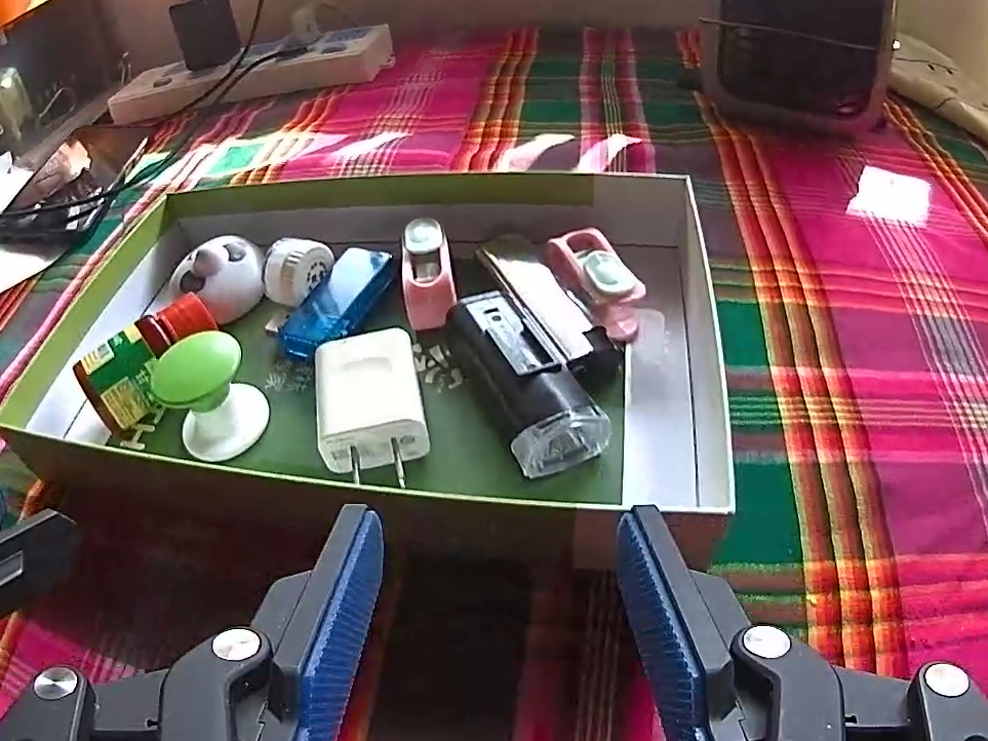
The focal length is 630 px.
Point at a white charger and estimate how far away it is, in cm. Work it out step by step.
Pixel: (370, 399)
Edge pixels: (316, 421), (422, 402)
Size in pixels = √((422 - 316)² + (421 - 402)²) = 108 px
Real size ≈ 3.2 cm
Depth = focal length · real size / size in pixels = 630 · 3.2 / 108 = 18.7 cm
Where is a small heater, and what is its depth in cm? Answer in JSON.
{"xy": [801, 20], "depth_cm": 28.2}
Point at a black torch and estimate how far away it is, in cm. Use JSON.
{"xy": [529, 384], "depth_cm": 18.4}
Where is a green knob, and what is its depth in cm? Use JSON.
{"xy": [201, 384], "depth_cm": 18.3}
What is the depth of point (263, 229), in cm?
27.6
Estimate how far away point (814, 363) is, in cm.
20.9
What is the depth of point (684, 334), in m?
0.222
